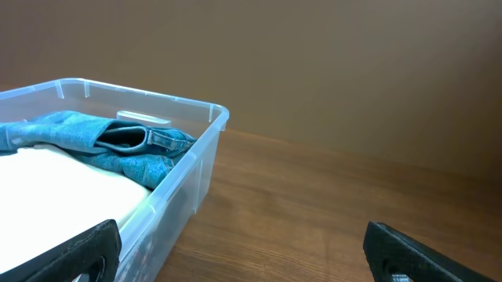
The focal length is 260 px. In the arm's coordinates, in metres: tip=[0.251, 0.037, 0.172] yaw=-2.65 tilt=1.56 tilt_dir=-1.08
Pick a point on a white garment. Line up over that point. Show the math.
White garment: at (45, 176)
Going straight down, the gripper lands: below the image
Offset right in the image ~ -0.160 m
Offset up in the image ~ 0.103 m
Image right, in the arm's axes = (cos(yaw), sin(yaw)) = (cos(-2.65), sin(-2.65)) = (-0.882, -0.472)
Image up, in the arm's axes = (-sin(yaw), cos(yaw)) = (0.472, -0.882)
Move = offset right * image right + offset up * image up = -0.160 * (-0.882, -0.472) + 0.103 * (0.472, -0.882) = (0.190, -0.015) m
Goal = tip + move = (0.251, 0.037) + (0.190, -0.015) = (0.441, 0.022) m
Distance to move = sqrt(0.190**2 + (-0.015)**2) = 0.191 m
Lined up to begin with (within 0.02 m)? 0.191 >= 0.02, so no
